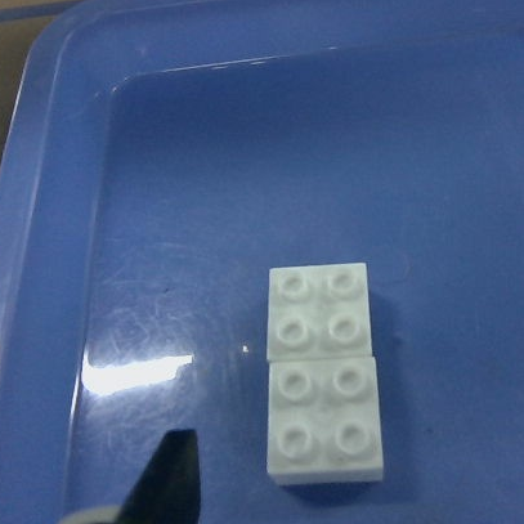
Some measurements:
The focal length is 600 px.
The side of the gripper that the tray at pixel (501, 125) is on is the right.
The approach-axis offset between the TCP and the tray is 0.094 metres.
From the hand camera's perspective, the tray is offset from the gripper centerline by 0.092 metres up.
